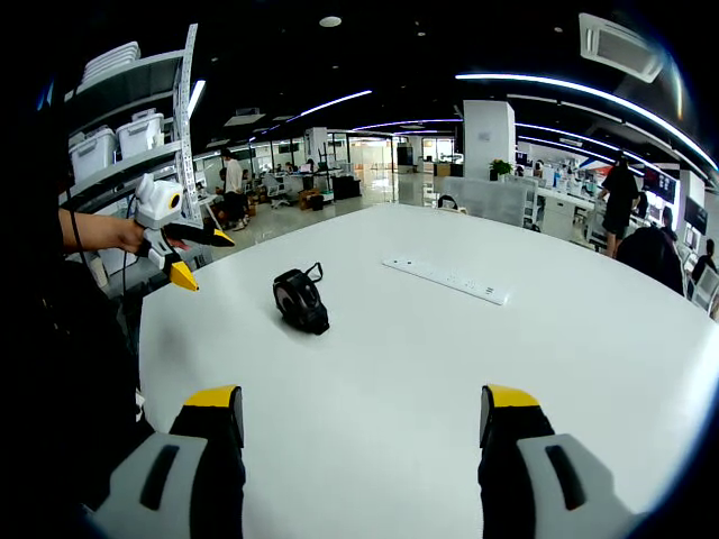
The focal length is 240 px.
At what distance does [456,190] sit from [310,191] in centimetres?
400.9

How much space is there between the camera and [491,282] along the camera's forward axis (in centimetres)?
45.2

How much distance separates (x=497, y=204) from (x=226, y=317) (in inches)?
42.73

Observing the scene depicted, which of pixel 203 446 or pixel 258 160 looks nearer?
pixel 203 446

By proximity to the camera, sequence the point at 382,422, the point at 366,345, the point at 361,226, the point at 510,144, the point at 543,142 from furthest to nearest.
the point at 543,142, the point at 510,144, the point at 361,226, the point at 366,345, the point at 382,422

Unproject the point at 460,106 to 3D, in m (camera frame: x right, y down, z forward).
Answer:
(2.225, -3.966, 4.105)

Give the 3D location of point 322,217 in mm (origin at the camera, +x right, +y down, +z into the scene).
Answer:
(-671, -987, 3776)

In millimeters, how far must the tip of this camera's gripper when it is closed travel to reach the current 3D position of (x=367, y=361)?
184

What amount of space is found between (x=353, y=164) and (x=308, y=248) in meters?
5.225

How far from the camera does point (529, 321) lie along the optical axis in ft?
1.087

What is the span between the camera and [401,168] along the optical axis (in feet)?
17.415

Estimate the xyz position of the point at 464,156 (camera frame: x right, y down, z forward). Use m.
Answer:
(2.139, -2.567, 4.254)

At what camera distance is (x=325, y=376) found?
28.1 cm

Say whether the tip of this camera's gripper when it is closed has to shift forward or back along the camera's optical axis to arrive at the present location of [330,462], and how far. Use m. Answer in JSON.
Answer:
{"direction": "forward", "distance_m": 0.054}

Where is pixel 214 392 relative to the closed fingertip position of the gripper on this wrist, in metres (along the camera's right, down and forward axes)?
(-0.074, -0.008, -0.040)

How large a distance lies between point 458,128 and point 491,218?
202.44 inches

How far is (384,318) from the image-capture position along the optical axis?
380 millimetres

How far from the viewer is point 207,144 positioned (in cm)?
457.8

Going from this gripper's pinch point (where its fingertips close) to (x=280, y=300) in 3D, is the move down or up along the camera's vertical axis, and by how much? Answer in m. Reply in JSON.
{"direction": "up", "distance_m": 0.024}

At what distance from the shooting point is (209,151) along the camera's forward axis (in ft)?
15.571

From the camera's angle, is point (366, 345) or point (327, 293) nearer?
point (366, 345)

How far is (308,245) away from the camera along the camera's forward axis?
0.706 metres

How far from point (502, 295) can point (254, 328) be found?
0.463 meters

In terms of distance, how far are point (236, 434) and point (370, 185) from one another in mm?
5796

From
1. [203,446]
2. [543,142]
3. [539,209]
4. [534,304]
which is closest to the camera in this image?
[203,446]

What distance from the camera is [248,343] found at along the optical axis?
337mm

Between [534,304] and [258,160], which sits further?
[258,160]
